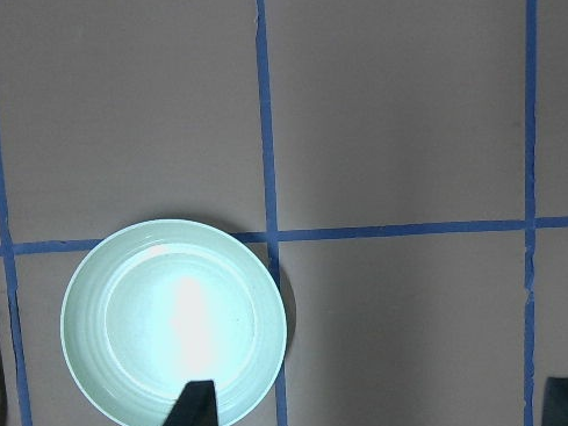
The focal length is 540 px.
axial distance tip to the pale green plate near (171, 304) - 0.32 metres
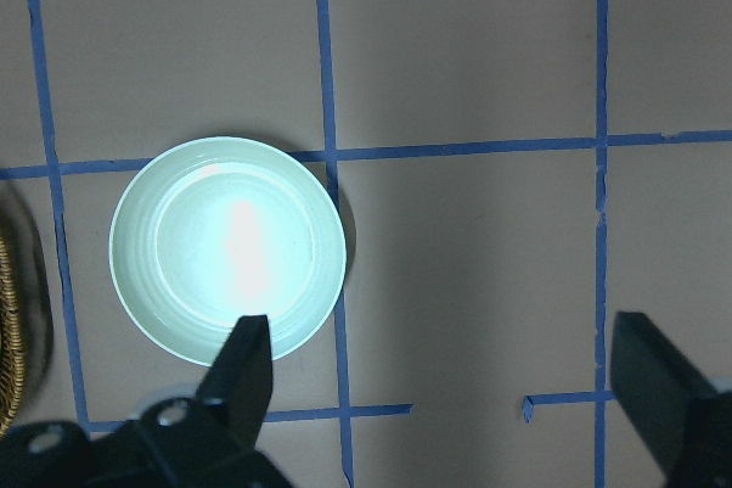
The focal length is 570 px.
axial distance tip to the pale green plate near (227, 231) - 0.32 metres
